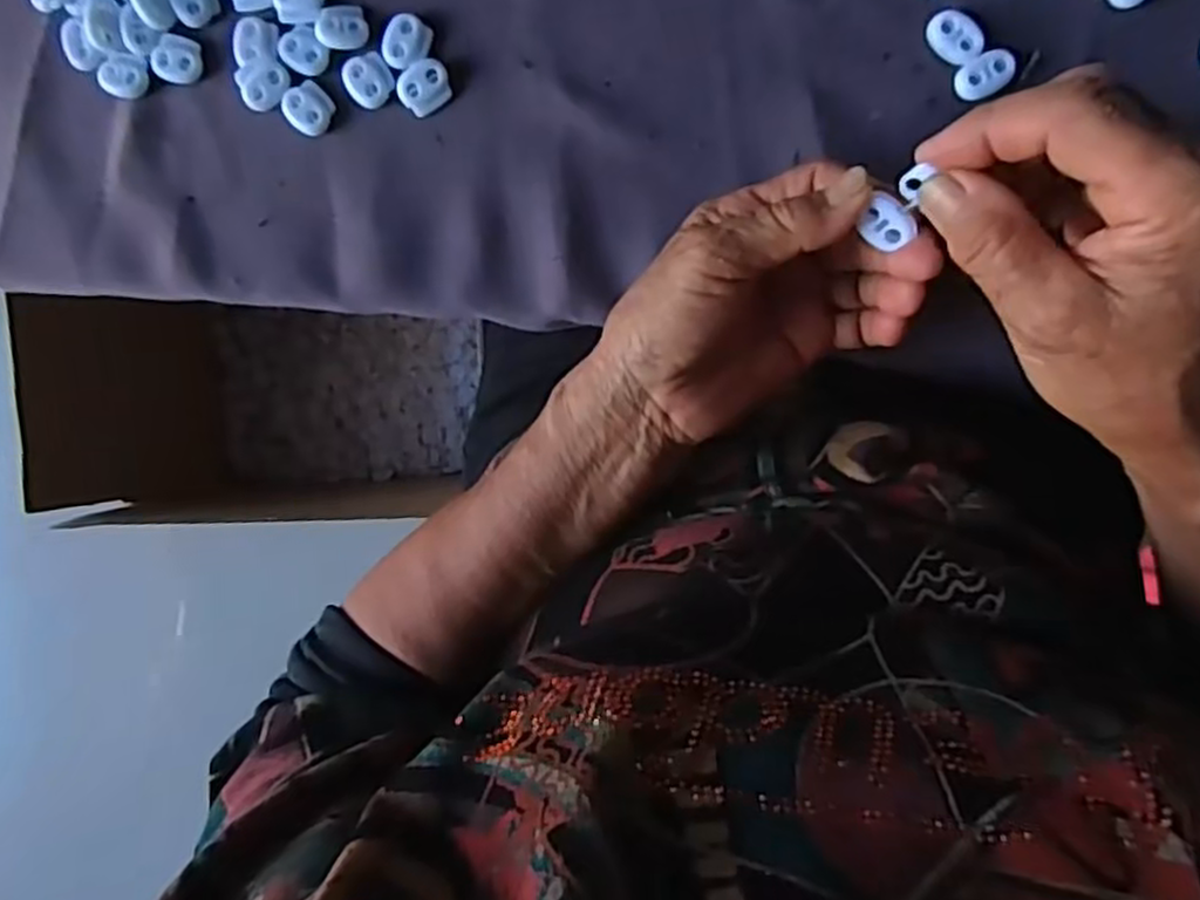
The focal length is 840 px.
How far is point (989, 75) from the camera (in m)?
0.323
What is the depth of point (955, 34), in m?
0.323
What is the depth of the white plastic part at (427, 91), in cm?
35.3
